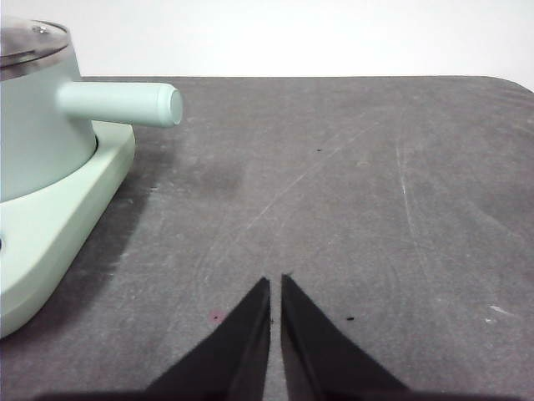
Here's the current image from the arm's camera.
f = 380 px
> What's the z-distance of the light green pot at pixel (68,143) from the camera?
284 mm
